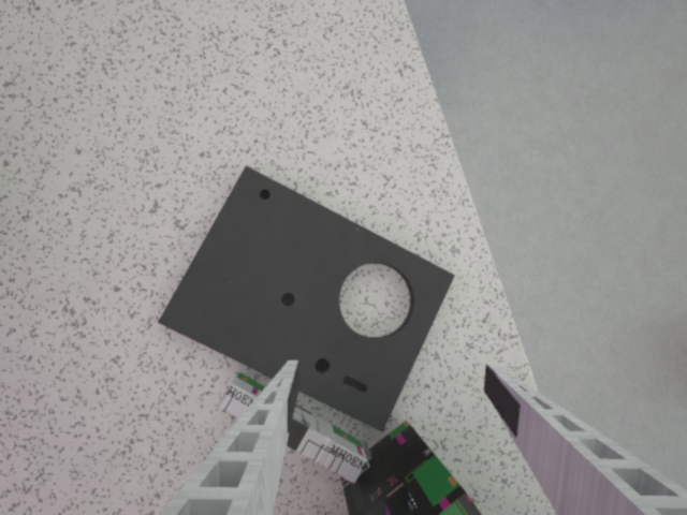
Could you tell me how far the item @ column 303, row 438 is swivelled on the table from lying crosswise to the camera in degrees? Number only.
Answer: 31
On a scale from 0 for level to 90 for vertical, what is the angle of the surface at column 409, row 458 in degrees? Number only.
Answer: 90
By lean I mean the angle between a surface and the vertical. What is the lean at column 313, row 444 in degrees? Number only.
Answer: 90
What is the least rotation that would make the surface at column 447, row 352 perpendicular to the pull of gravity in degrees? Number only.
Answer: 0
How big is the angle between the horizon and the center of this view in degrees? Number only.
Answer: 82
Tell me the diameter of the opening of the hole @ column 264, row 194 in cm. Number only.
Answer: 0.6
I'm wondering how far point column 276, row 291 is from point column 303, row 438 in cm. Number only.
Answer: 7.0
